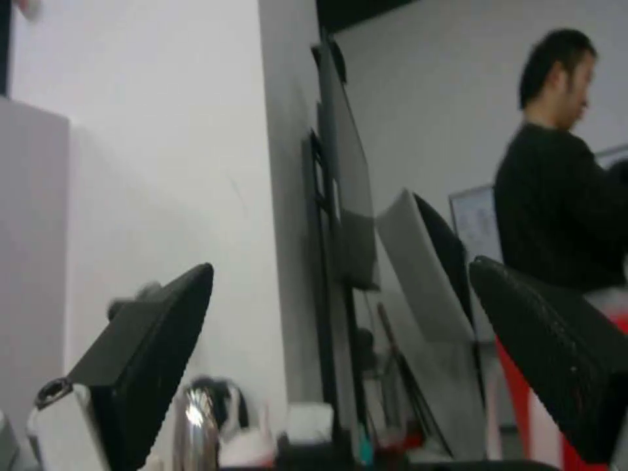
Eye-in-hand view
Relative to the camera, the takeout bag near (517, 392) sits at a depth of 34.7 cm.
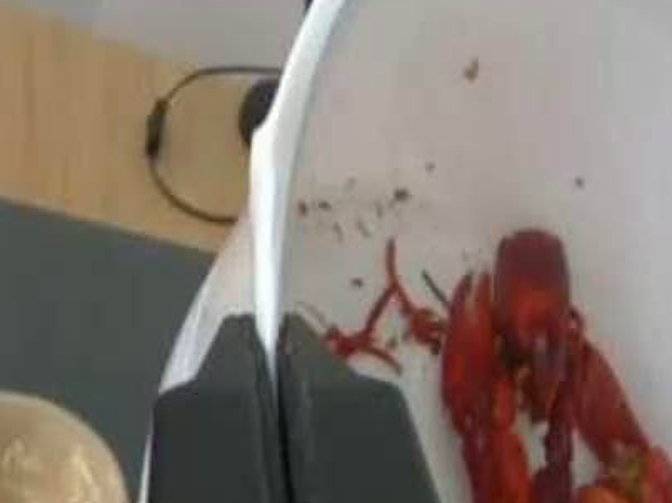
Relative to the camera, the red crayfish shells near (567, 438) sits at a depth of 22.9 cm.
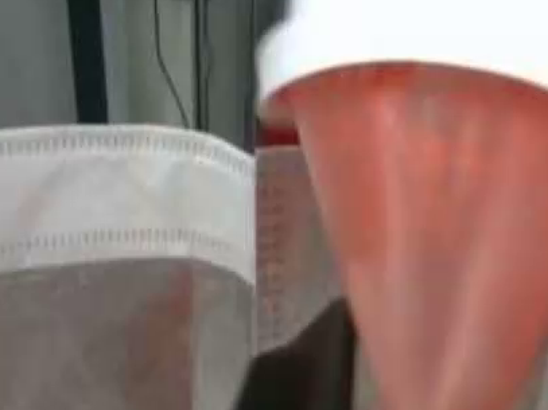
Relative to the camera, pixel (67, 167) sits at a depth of 19.7 cm.
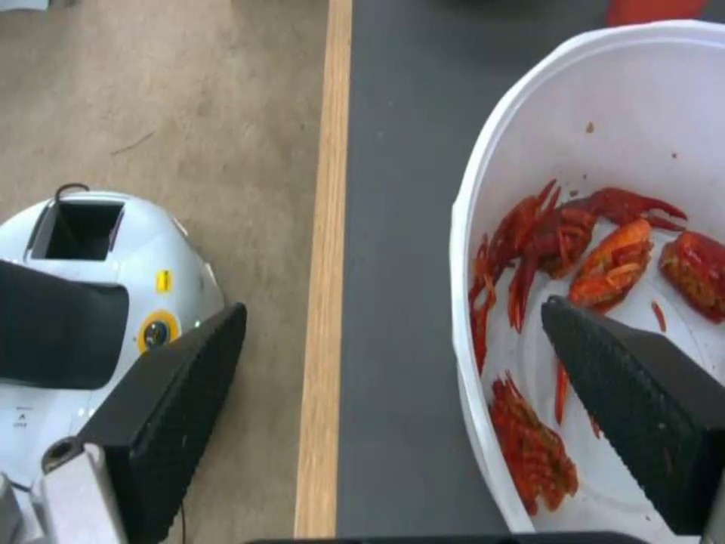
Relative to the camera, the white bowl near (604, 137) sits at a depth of 22.3 cm.
